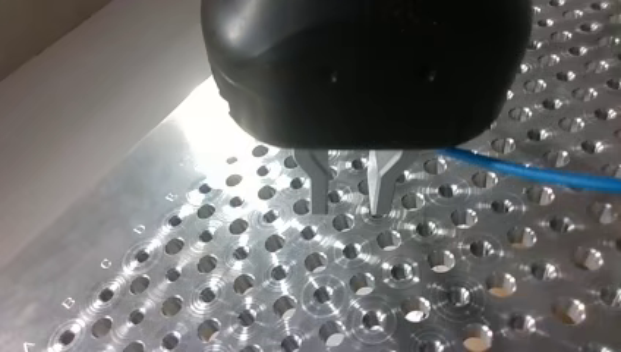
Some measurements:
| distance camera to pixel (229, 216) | 193mm. |
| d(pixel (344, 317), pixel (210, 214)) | 79mm. |
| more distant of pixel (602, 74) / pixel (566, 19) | Pixel (566, 19). |
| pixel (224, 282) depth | 171mm. |
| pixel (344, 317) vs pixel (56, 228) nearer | Pixel (344, 317). |
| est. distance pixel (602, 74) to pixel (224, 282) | 183mm. |
